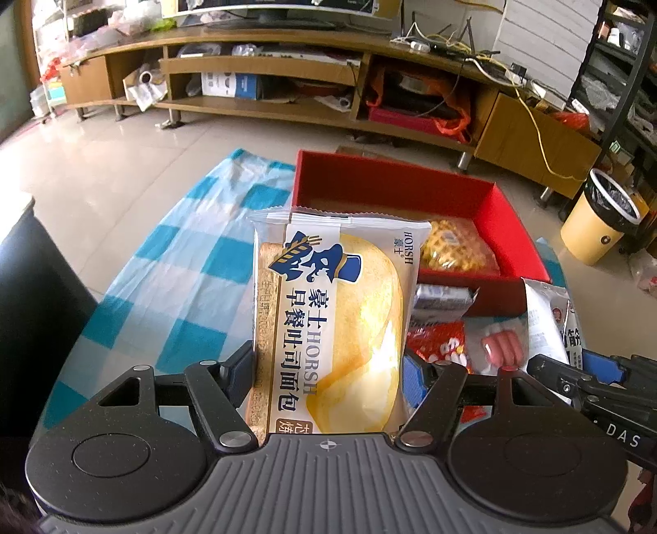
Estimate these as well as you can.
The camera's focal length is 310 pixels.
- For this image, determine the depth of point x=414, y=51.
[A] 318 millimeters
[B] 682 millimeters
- [B] 682 millimeters
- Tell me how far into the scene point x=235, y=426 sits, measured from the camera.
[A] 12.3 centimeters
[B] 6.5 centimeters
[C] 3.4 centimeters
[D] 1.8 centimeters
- [B] 6.5 centimeters
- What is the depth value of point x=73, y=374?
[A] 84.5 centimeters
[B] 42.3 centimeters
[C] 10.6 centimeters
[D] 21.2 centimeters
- [D] 21.2 centimeters
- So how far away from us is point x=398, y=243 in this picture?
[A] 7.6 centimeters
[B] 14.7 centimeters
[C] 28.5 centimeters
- [B] 14.7 centimeters
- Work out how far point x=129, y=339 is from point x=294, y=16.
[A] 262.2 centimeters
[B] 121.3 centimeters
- [B] 121.3 centimeters
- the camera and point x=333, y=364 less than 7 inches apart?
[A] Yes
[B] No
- [A] Yes
